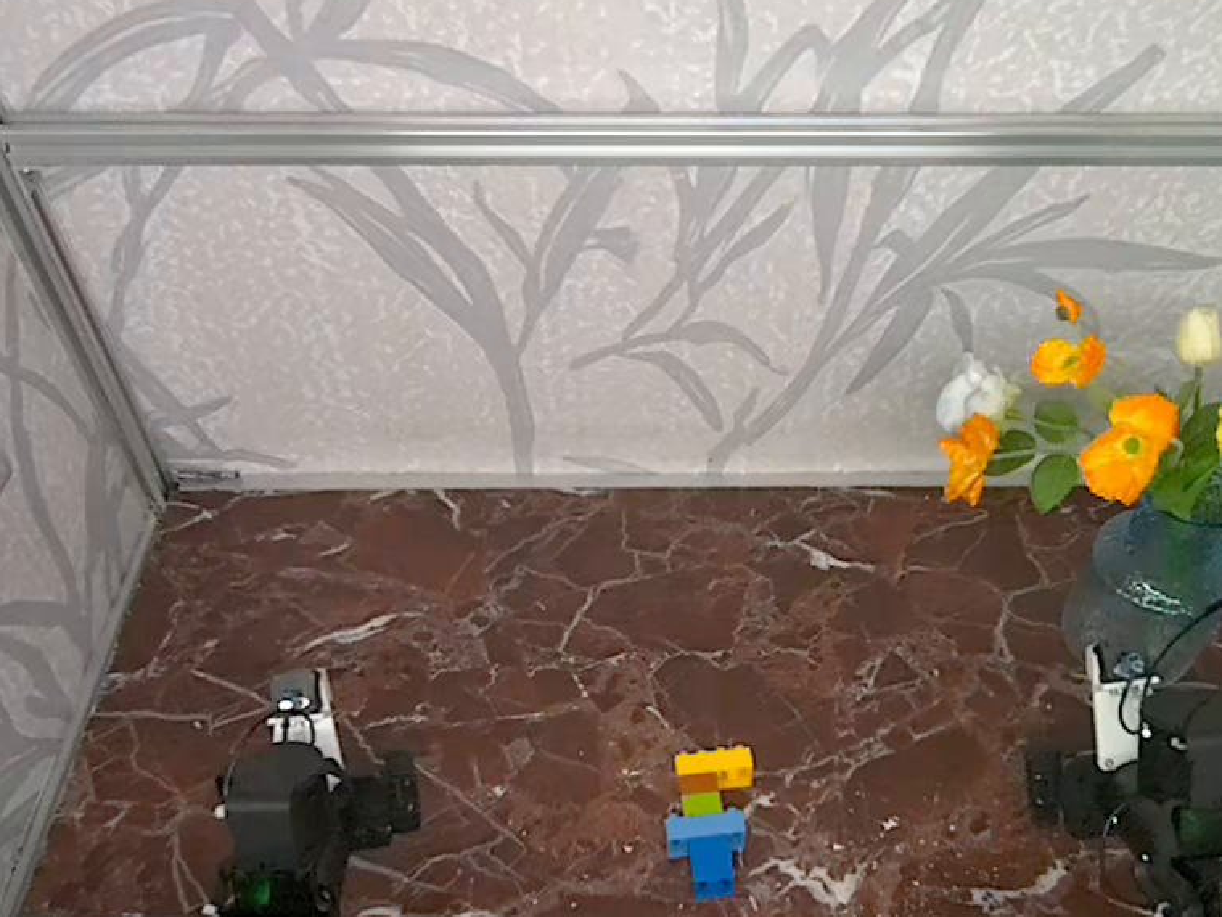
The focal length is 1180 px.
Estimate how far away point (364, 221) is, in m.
1.042
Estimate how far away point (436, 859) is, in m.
0.964
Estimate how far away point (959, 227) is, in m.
1.061
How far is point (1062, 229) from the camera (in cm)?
106.0
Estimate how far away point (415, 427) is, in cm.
123.1
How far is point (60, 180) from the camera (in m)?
1.005
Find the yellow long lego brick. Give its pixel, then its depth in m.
(729, 768), 0.994 m
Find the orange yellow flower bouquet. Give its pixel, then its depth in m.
(1193, 454), 0.889 m
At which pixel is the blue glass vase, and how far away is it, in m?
(1150, 589), 0.994 m
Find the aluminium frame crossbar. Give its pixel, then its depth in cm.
(1145, 139), 98.0 cm
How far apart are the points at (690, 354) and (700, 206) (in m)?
0.164
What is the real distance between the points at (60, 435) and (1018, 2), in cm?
91.0
